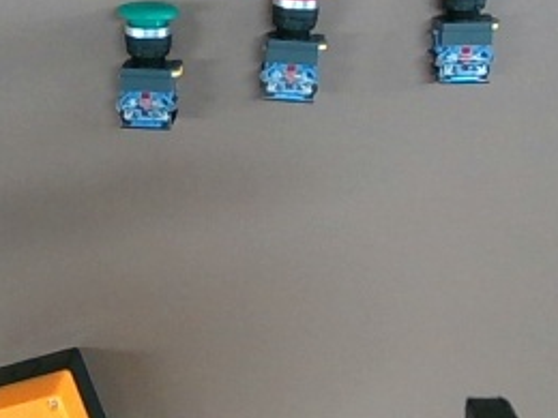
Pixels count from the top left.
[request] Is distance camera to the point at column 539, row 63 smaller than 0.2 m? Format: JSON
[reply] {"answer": false}
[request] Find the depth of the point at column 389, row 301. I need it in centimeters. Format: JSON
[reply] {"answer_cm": 59.9}
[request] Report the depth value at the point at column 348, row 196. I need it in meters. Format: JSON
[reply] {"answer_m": 0.572}
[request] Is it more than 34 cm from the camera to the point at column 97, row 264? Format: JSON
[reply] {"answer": true}
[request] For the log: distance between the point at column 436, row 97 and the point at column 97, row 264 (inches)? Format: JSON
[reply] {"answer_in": 10.2}
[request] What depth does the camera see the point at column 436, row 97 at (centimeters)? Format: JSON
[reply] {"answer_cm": 54.9}
